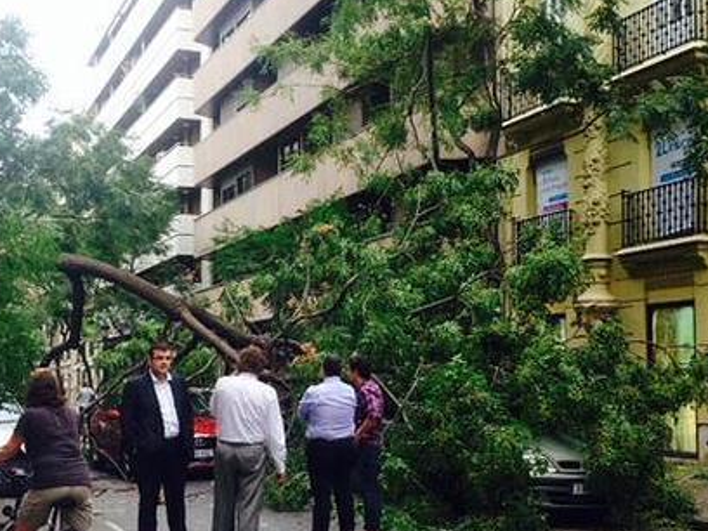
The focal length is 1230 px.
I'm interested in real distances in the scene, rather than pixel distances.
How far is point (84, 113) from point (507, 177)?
1534 cm

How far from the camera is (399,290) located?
13466 millimetres

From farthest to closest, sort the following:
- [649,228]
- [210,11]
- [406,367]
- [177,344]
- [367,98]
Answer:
[210,11], [367,98], [649,228], [177,344], [406,367]

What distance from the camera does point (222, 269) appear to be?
16.2 m

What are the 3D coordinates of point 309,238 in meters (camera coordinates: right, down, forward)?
(-0.54, -0.32, 14.90)

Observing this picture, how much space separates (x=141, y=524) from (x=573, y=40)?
1125cm

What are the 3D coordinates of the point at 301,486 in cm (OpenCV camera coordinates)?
(-58, 243, 1353)

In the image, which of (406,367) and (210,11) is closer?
(406,367)

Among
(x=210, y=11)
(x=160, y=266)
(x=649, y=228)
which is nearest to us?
(x=649, y=228)

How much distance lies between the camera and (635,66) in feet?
66.9

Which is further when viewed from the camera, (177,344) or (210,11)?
(210,11)

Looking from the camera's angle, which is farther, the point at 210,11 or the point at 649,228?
the point at 210,11

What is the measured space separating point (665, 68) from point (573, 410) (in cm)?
856

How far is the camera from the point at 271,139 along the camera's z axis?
122 ft

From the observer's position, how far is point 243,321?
15711 millimetres

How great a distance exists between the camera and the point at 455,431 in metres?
12.4

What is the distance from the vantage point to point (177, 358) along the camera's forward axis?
1509 centimetres

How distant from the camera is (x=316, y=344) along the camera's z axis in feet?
46.0

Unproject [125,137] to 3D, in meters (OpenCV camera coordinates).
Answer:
(-5.52, -3.08, 29.65)

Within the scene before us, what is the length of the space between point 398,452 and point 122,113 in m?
49.4

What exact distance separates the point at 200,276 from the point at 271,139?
857 centimetres

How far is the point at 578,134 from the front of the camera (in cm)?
2252

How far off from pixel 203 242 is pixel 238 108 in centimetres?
574
